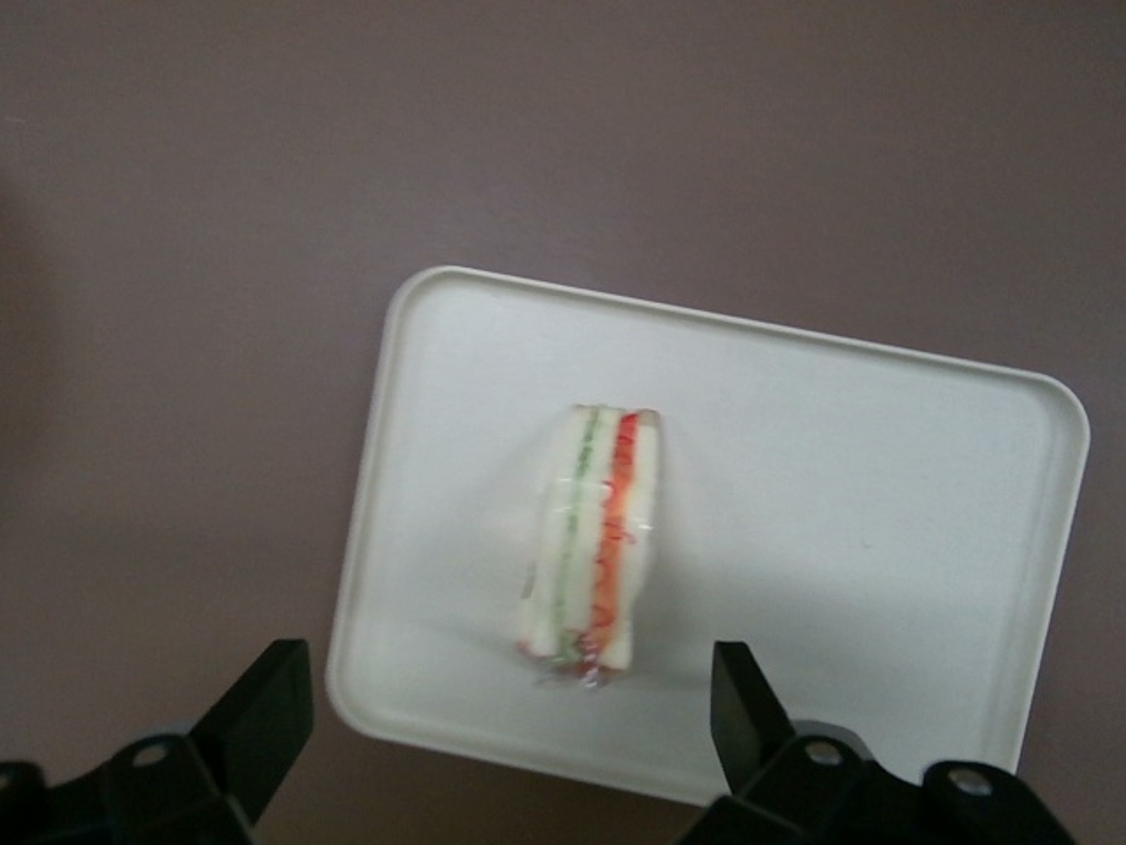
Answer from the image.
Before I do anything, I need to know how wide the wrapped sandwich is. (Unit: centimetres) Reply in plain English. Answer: Approximately 5.2 cm.
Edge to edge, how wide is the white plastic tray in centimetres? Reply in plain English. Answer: About 26.8 cm across.
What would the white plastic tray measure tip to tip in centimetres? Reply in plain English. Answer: Somewhere around 38.4 cm.
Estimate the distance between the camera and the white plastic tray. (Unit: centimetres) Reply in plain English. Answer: 37.1 cm.
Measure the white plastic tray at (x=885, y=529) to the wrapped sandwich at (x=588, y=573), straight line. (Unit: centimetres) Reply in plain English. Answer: 18.0 cm
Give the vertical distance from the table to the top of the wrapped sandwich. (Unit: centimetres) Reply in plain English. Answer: It reaches 10.5 cm.
